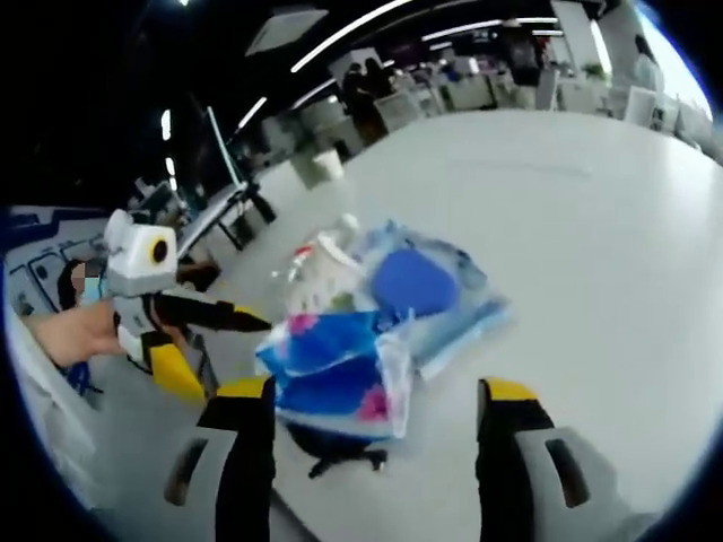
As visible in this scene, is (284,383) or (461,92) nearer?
(284,383)

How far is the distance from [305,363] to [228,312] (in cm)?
11.0

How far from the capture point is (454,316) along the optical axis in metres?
0.203

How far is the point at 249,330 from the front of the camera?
233 millimetres

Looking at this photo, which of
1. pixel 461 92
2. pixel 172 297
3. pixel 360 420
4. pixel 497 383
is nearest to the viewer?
pixel 497 383

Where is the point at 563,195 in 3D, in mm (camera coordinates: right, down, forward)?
(277, -116, 252)

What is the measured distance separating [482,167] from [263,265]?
48.3cm

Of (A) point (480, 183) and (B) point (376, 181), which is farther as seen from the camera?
(B) point (376, 181)

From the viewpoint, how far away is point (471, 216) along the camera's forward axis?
0.304 meters

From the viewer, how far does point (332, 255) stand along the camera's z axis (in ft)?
0.741

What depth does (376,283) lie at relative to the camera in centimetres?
26.8

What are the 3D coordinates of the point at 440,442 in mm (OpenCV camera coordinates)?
(49, 122, 139)

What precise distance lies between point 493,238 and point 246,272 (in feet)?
1.574

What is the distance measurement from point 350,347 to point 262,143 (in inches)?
201.31

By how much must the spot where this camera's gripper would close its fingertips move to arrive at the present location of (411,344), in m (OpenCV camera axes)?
(0.021, 0.003, 0.066)

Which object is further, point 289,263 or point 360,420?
point 289,263

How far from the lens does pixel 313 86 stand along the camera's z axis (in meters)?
3.593

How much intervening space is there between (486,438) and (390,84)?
3.425 meters

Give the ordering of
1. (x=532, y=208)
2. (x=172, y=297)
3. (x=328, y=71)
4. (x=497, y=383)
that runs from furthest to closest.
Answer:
(x=328, y=71) → (x=532, y=208) → (x=172, y=297) → (x=497, y=383)

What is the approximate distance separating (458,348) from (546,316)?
90 millimetres

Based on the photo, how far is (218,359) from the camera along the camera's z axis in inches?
12.13

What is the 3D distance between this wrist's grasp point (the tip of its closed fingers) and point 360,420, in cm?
5.9

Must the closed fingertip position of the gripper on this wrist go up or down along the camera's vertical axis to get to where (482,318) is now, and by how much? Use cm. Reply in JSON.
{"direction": "up", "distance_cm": 2.1}

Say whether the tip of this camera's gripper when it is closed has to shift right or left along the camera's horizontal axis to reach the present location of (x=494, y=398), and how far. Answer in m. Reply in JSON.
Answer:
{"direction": "right", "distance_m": 0.039}

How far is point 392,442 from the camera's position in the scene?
0.152 m

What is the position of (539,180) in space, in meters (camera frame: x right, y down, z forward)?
(0.272, -0.156, 0.298)

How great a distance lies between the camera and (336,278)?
0.767ft
